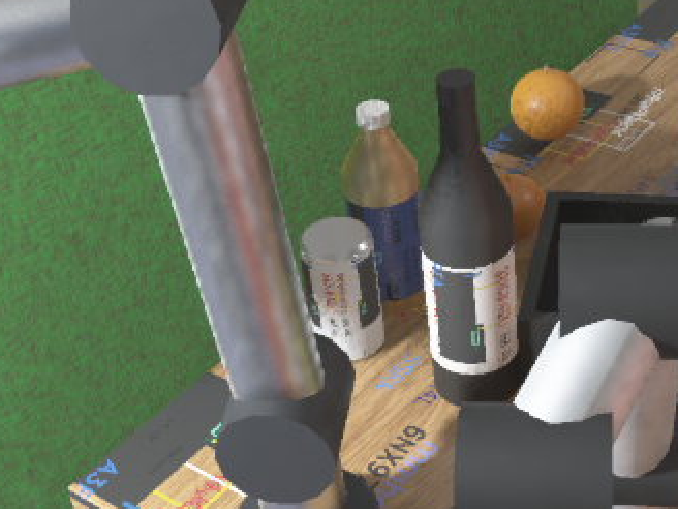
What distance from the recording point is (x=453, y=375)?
110.2 cm

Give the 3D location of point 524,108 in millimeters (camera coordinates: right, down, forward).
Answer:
(204, -161, 1428)

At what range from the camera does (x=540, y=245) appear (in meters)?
1.173

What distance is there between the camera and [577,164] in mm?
1416

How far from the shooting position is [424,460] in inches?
42.25

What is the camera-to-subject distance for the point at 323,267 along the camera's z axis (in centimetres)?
112.4

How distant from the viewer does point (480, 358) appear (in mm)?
1084

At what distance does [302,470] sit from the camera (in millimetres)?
897

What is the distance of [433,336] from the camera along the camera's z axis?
1099 millimetres

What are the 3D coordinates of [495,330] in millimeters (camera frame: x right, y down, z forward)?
(129, 63, 1070)

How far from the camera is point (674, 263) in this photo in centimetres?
59.0
